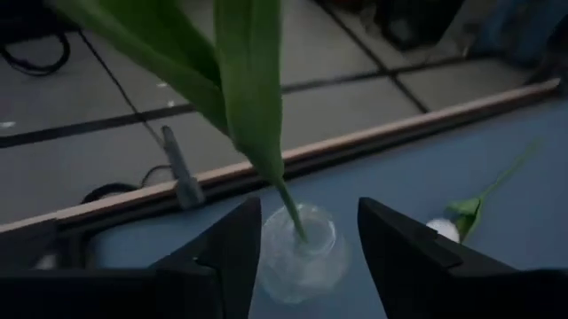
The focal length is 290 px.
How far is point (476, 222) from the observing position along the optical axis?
324 mm

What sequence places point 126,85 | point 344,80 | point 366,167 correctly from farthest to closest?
point 344,80 > point 126,85 > point 366,167

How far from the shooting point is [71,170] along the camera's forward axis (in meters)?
1.245

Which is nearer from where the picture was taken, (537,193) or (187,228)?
(187,228)

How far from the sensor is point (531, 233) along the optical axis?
333 mm

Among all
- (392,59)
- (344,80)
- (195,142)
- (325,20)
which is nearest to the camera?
(195,142)

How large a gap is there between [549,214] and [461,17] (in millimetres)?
3160

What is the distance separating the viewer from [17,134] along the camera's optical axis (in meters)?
1.325

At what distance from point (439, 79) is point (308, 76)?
991mm

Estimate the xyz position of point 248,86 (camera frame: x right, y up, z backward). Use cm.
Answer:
(-1.0, 2.0, -7.4)

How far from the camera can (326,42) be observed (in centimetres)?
215.9

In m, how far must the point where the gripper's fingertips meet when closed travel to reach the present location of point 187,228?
0.205

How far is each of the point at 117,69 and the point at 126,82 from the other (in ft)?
0.455

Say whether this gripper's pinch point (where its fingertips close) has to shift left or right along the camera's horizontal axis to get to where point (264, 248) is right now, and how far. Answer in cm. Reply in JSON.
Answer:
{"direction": "left", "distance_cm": 2.5}

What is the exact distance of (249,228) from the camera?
0.083m

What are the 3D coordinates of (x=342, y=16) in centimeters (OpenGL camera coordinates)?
(48.5, 125.5, -245.9)

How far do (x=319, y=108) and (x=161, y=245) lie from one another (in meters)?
1.521

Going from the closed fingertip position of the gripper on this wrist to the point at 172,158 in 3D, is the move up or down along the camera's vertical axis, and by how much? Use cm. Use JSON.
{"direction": "up", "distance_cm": 2.3}

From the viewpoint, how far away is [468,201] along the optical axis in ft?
1.048

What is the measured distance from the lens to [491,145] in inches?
16.51

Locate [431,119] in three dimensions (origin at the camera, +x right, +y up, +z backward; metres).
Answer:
(0.211, 0.062, -0.413)

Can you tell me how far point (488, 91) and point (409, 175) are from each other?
86.75 inches

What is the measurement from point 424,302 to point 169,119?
161.1 cm

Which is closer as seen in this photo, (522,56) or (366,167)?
(366,167)

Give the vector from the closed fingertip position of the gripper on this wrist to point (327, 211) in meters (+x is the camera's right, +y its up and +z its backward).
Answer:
(0.036, -0.035, -0.205)

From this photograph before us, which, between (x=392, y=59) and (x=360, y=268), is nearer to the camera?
(x=360, y=268)

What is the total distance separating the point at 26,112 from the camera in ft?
4.599
